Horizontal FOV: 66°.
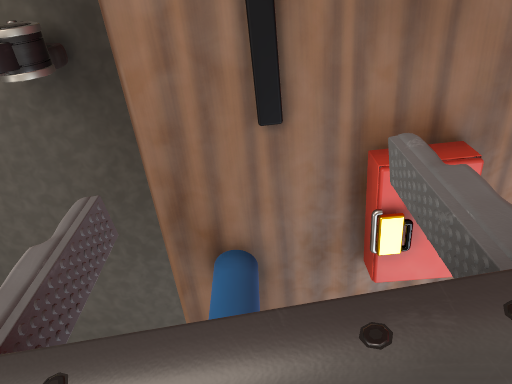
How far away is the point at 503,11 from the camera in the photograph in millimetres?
419

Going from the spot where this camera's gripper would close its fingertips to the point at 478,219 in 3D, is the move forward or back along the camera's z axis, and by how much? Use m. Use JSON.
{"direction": "back", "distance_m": 0.060}

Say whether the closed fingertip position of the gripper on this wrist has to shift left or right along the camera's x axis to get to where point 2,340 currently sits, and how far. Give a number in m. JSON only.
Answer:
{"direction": "left", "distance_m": 0.056}

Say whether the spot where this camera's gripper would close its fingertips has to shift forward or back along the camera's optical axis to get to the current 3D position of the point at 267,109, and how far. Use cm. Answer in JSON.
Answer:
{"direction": "forward", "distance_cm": 30.2}

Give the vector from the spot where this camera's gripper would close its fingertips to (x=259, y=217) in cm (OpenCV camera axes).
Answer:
(0.9, 3.7, 39.0)

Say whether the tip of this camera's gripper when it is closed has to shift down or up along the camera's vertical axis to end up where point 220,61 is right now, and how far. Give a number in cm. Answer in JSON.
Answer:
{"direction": "up", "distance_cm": 14.5}

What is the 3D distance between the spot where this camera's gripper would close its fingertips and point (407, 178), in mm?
59

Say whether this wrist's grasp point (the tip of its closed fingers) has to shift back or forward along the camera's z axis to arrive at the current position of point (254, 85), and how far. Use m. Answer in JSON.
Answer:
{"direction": "forward", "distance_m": 0.289}

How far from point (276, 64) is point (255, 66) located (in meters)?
0.023

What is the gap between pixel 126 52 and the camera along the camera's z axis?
0.431 meters

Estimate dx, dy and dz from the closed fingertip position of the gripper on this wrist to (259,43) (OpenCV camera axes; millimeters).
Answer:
(8, -157, 265)

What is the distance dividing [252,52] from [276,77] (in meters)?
0.038

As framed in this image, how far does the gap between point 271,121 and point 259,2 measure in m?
0.128

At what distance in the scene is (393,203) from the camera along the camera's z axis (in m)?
0.474

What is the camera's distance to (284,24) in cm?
42.0

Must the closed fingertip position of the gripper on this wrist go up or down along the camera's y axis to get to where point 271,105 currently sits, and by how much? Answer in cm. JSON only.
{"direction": "up", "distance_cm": 9.9}

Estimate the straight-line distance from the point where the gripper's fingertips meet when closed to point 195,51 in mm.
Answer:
325

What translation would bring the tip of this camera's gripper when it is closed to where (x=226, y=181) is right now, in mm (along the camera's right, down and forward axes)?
(-34, -12, 361)

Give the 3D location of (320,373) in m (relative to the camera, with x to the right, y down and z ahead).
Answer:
(0.009, 0.025, 0.054)

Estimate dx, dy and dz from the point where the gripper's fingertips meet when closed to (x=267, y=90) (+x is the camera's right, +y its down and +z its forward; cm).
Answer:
(1.7, -11.4, 29.1)
